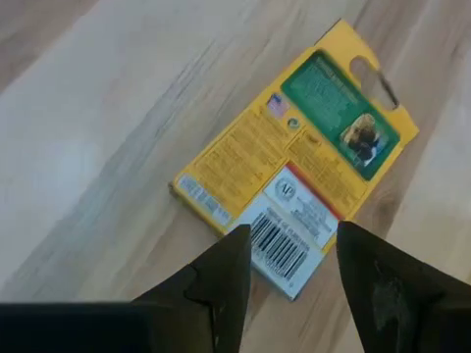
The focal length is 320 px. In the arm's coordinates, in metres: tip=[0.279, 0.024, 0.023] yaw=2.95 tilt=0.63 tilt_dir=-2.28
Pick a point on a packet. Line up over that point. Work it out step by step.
Packet: at (295, 176)
Spot straight below the gripper: (270, 236)
Error right in the image ~ 0.011 m
Error up in the image ~ 0.026 m
Image right, in the arm's axes = (cos(yaw), sin(yaw)) = (cos(2.95), sin(2.95)) = (-0.982, 0.190)
Image up, in the arm's axes = (-sin(yaw), cos(yaw)) = (-0.190, -0.982)
Move = error right * image right + error up * image up = 0.011 * (-0.982, 0.190) + 0.026 * (-0.190, -0.982) = (-0.016, -0.023) m
New position = tip + move = (0.279, 0.024) + (-0.016, -0.023) = (0.263, 0.001) m
Distance to move = sqrt((-0.016)**2 + (-0.023)**2) = 0.028 m
Lined up to begin with (within 0.02 m)? 0.028 >= 0.02, so no
